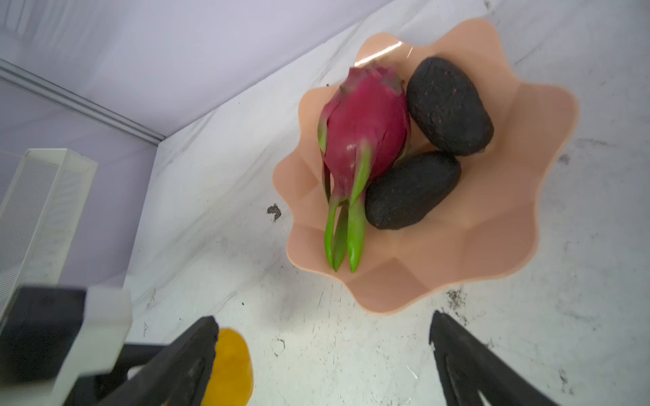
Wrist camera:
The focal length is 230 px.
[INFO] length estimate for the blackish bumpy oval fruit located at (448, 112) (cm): 8.9
